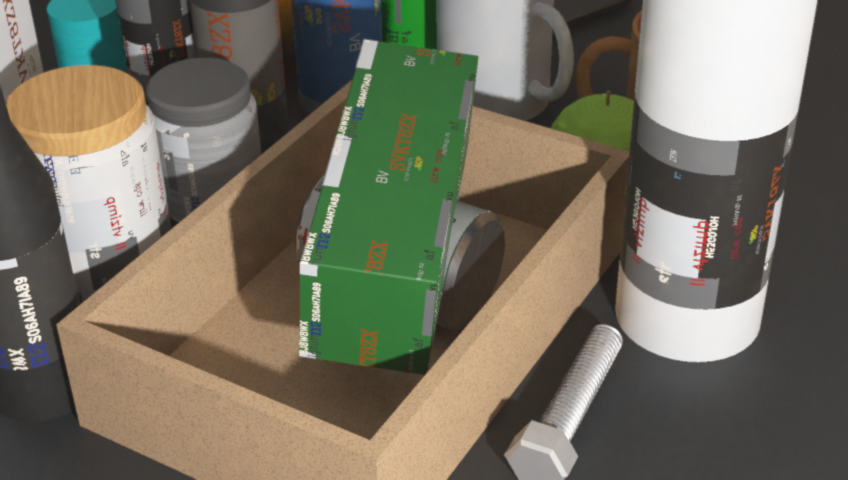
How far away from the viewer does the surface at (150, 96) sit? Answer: approx. 87.6 cm
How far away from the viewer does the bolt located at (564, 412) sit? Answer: approx. 74.1 cm
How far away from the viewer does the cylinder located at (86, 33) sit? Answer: approx. 104.7 cm
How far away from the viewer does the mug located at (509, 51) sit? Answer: approx. 98.1 cm
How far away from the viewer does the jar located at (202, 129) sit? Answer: approx. 87.2 cm
